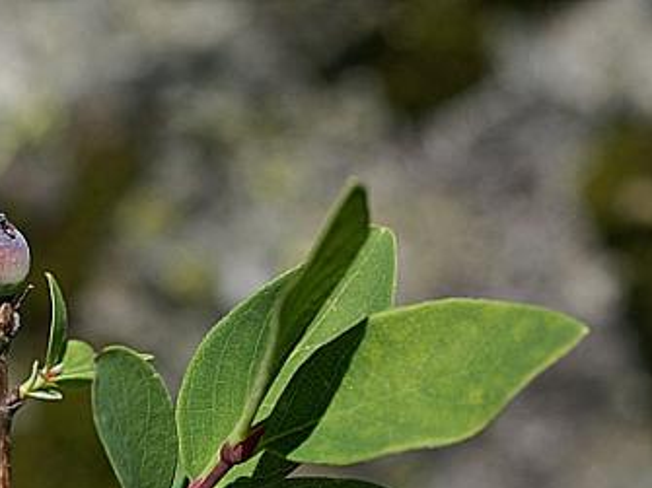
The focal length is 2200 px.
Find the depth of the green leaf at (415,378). 8.3 inches
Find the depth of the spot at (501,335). 8.0 inches
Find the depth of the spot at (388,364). 8.4 inches
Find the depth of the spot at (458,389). 8.1 inches
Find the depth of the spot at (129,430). 8.5 inches
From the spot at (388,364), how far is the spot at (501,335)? 0.5 inches
